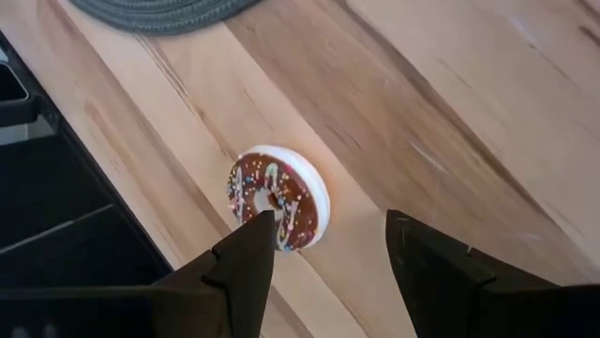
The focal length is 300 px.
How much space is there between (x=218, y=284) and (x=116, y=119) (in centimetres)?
20.7

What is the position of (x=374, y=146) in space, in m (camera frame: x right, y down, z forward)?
(0.027, -0.009, 0.117)

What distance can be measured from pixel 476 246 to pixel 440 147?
0.038m

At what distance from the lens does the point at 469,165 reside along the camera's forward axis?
10.0cm

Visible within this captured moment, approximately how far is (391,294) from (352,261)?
0.073 feet

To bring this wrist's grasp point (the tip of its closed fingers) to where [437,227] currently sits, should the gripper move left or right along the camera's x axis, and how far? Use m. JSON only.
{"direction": "right", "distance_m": 0.039}

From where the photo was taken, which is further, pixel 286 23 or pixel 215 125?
pixel 215 125

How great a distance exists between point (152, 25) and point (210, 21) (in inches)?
1.77

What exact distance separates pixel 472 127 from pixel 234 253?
0.081 metres

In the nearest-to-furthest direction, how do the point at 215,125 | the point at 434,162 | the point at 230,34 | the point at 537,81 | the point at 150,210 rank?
1. the point at 537,81
2. the point at 434,162
3. the point at 230,34
4. the point at 215,125
5. the point at 150,210

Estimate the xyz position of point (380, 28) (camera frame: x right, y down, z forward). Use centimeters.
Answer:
(2.6, -4.8, 10.2)

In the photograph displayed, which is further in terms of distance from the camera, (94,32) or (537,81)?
(94,32)

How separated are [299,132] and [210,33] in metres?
0.065

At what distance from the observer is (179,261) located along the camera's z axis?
23.9 centimetres

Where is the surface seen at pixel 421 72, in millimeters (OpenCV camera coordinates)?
(38, -32, 99)

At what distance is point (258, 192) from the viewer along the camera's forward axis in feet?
0.427

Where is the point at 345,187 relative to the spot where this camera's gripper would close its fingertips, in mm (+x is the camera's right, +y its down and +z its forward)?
(7, -11, 22)

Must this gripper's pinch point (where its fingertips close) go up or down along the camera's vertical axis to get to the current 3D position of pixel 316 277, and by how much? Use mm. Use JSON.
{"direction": "down", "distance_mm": 37}

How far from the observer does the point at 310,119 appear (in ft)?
0.426

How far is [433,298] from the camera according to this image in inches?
2.93

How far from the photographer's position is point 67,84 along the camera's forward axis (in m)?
0.238

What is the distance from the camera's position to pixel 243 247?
7.5 cm

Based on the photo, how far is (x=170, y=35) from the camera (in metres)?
0.158

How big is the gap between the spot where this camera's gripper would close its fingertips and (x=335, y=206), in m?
0.028

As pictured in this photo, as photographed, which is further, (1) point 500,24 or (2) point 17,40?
(2) point 17,40

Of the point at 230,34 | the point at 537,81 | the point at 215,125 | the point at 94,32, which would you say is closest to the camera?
the point at 537,81

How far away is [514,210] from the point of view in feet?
0.319
